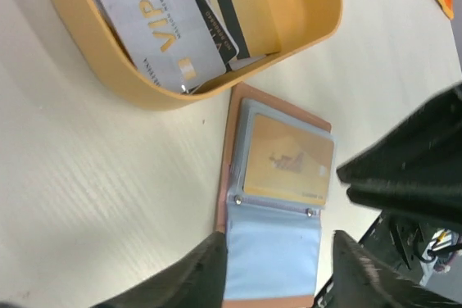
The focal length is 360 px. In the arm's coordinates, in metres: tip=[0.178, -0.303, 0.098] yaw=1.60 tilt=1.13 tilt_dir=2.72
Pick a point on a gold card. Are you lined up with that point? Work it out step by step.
Gold card: pixel (291, 152)
Where the gripper would land if lowered straight down: (176, 233)
Gap right in the picture ~ 0.081 m
Gap up in the picture ~ 0.057 m
Picture right, in the arm's axes = (cos(yaw), sin(yaw)) = (cos(1.60), sin(1.60)) = (-0.029, 1.000)
Picture up, in the arm's axes = (-sin(yaw), cos(yaw)) = (-1.000, -0.029)
Move = gap right * picture right + gap up * picture up = 0.081 * (-0.029, 1.000) + 0.057 * (-1.000, -0.029) = (-0.059, 0.079) m
Target = tip + move = (0.178, -0.303) + (-0.059, 0.079) = (0.119, -0.224) m
Distance to move = sqrt((-0.059)**2 + 0.079**2) = 0.099 m
Lined up (within 0.02 m)? 0.099 >= 0.02, so no
